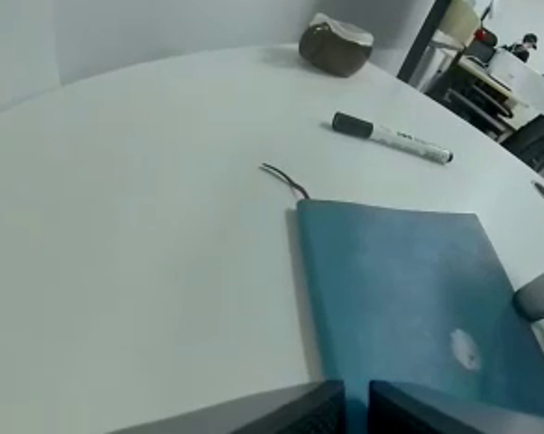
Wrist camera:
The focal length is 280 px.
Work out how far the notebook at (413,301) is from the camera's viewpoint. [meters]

I'd estimate 0.133 meters.

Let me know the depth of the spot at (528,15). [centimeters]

That's 263.9 centimeters.

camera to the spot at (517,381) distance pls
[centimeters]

Around 10.4 centimeters.

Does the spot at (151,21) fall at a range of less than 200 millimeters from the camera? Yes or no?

No

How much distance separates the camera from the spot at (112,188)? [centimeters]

It's 17.3 centimeters away.

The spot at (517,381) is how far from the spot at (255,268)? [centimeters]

Roughly 17.0 centimeters.

